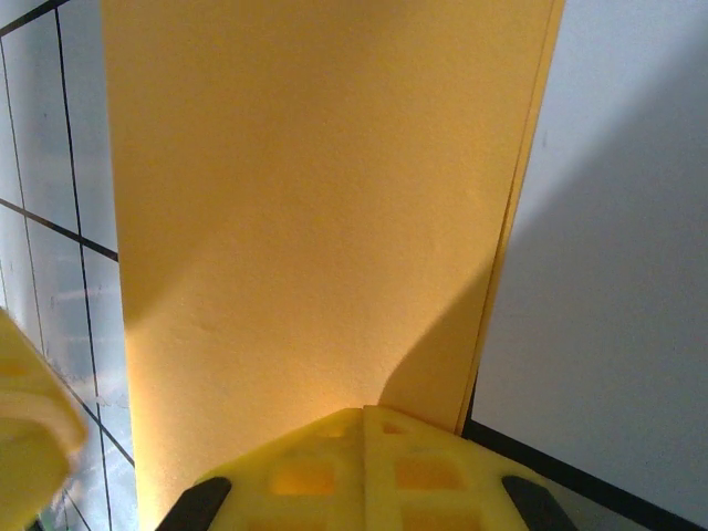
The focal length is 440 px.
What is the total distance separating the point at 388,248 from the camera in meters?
0.08

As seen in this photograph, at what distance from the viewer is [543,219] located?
64 millimetres

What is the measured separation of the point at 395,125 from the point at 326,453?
2.25 inches

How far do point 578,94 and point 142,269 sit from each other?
148mm

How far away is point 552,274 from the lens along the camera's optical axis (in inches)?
2.53

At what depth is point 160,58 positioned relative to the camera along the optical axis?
0.414 ft

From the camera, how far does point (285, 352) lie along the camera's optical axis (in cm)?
10.9

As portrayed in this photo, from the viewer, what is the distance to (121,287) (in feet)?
0.56

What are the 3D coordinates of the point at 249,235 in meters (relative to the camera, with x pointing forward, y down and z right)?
(0.111, -0.009, -0.027)

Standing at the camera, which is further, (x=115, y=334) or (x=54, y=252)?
(x=54, y=252)

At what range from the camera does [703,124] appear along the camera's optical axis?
0.05 meters

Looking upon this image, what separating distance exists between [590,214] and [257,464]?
0.06m

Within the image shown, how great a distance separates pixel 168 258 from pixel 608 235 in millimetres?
129

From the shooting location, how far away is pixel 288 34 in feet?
0.30

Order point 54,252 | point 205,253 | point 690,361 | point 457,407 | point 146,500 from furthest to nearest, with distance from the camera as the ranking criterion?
point 54,252 → point 146,500 → point 205,253 → point 457,407 → point 690,361

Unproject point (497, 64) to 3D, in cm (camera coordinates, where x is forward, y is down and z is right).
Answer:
(6.5, -3.1, 2.1)
